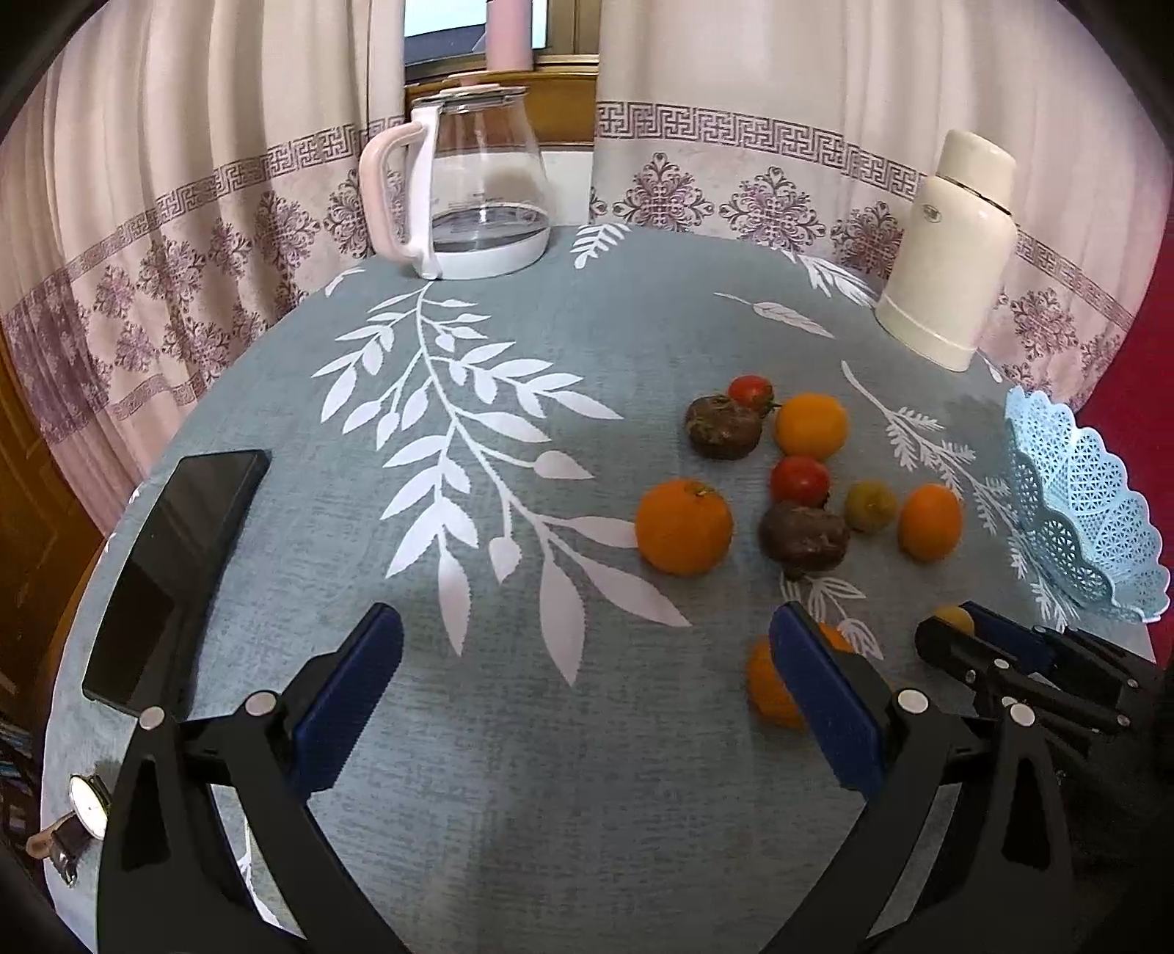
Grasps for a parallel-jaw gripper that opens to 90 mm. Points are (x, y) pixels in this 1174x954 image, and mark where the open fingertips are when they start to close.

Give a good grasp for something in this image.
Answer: [[907, 483], [925, 593]]

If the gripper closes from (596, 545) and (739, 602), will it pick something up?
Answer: No

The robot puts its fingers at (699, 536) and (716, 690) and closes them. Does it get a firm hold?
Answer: No

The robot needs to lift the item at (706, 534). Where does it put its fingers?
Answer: [[610, 516], [748, 563]]

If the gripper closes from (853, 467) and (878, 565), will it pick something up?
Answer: Yes

